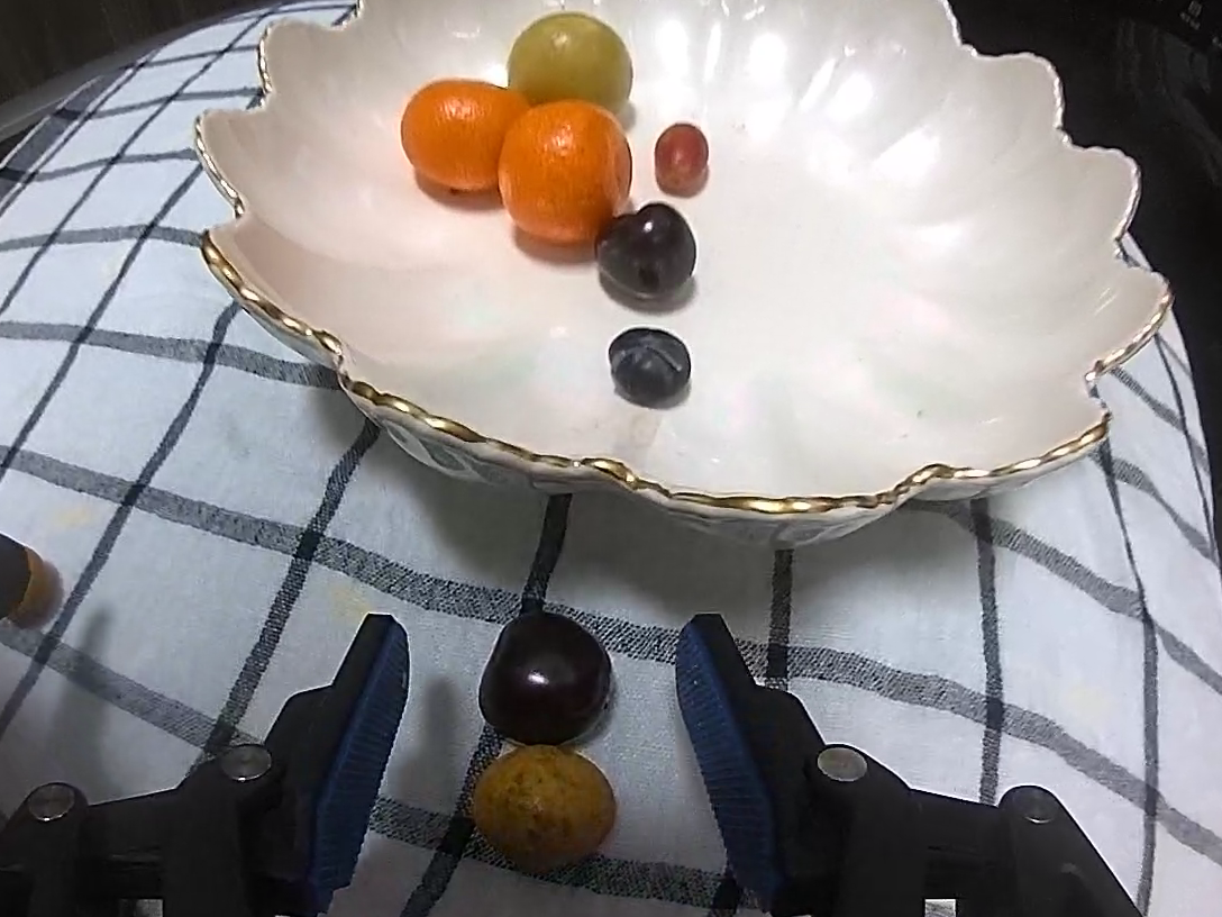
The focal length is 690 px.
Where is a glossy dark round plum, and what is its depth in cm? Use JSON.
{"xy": [546, 678], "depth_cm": 13.1}
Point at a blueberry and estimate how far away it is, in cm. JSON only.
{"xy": [653, 368], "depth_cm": 17.3}
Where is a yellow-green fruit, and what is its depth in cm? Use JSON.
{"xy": [565, 53], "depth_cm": 21.8}
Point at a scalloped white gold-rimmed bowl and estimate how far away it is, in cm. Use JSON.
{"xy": [902, 317], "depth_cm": 19.4}
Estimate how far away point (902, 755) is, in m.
0.13
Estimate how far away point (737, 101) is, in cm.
25.6
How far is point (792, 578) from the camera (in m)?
0.16
